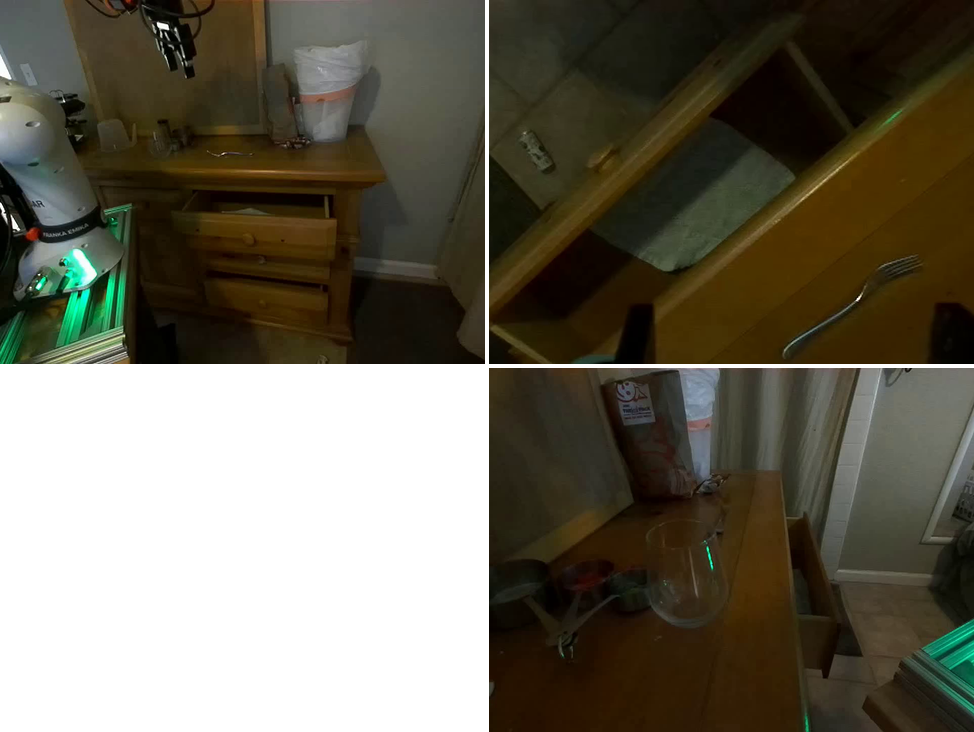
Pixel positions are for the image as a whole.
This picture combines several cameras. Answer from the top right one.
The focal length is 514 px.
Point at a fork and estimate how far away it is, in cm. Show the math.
Location: (841, 309)
Edge pixels: (783, 348), (917, 255)
Size in the image = √((917 - 783)² + (348 - 255)²) = 163 px
Physical size ≈ 17.3 cm
Distance from the camera = focal length × physical size / size in the image = 514 × 17.3 / 163 = 54.6 cm
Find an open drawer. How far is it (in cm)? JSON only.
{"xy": [634, 173], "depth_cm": 56.4}
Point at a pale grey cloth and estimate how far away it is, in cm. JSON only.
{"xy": [709, 190], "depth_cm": 73.5}
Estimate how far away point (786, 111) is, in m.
0.71
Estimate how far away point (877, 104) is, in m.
0.57
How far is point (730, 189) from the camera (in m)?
0.74
